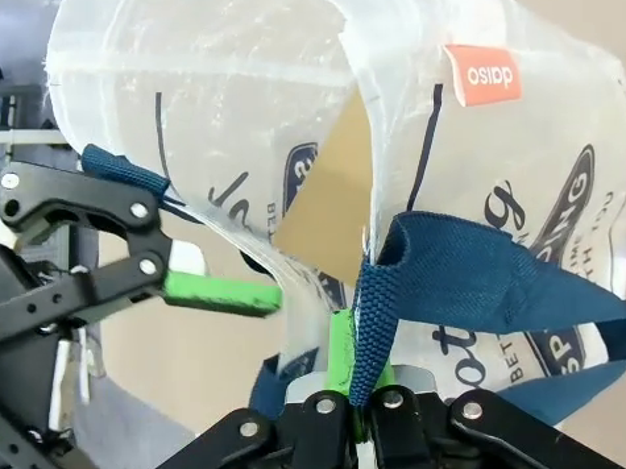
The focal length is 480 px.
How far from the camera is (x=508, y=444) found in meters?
0.08

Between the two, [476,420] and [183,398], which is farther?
[183,398]

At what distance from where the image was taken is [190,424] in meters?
0.59

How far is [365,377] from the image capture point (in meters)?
0.11

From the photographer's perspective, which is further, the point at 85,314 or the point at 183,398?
the point at 183,398

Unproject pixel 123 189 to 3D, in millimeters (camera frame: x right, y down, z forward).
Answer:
(-59, -14, 141)

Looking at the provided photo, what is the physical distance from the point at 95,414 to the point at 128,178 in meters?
2.69

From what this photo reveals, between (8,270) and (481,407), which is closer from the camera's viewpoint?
(481,407)

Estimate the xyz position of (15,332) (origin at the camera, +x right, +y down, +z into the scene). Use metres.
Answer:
(-0.084, 0.028, 0.116)

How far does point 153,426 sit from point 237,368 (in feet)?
6.01

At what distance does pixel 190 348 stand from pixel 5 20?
3.19m

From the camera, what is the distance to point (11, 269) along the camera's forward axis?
0.12 m

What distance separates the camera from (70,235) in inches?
81.04

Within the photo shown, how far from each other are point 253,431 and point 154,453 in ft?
7.80

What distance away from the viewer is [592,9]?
0.31m

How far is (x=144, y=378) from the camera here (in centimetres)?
63.3

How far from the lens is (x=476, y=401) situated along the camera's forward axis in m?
0.10
